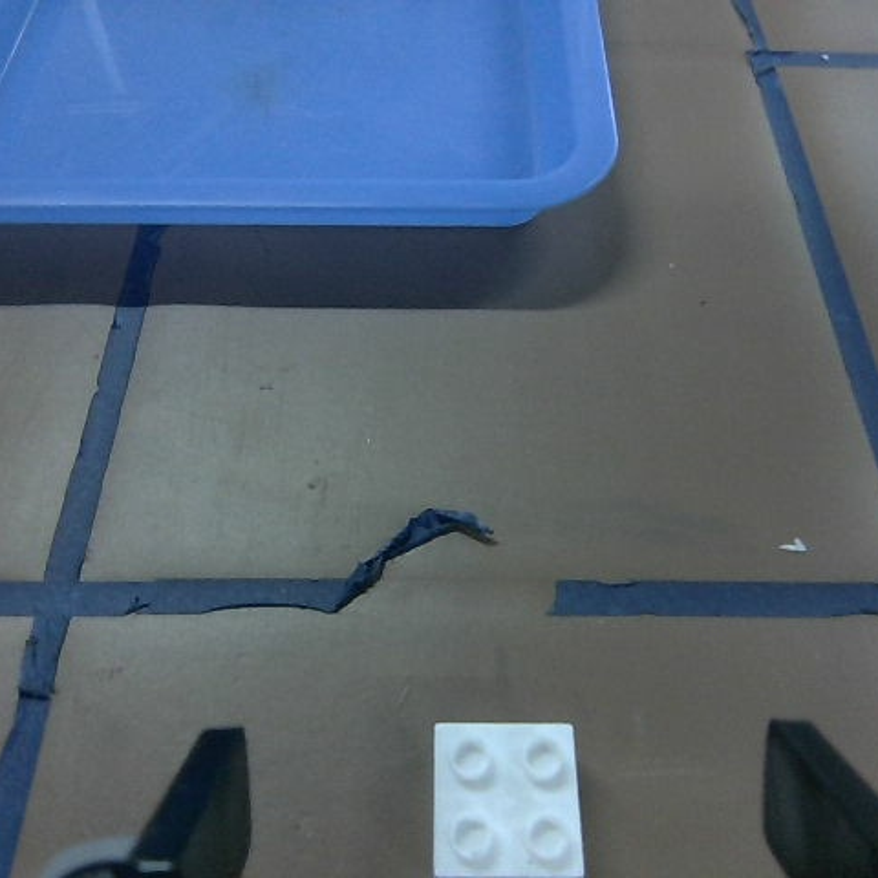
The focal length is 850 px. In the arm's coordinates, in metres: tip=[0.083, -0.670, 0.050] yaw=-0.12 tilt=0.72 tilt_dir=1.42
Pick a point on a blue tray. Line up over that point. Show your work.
Blue tray: pixel (10, 110)
Spot straight below the gripper: (491, 788)
Offset right in the image ≈ -0.181 m
Offset up in the image ≈ 0.265 m
Image right, in the arm's axes = (cos(yaw), sin(yaw)) = (cos(-0.12), sin(-0.12)) = (0.993, -0.120)
Image up, in the arm's axes = (-sin(yaw), cos(yaw)) = (0.120, 0.993)
Move = offset right × image right + offset up × image up = -0.181 × (0.993, -0.120) + 0.265 × (0.120, 0.993) = (-0.148, 0.285) m
New position = tip + move = (0.083, -0.670) + (-0.148, 0.285) = (-0.065, -0.385) m
Length of the move = √((-0.148)² + 0.285²) = 0.321 m
Lined up before the move (within 0.02 m)? 0.321 ≥ 0.02, so no
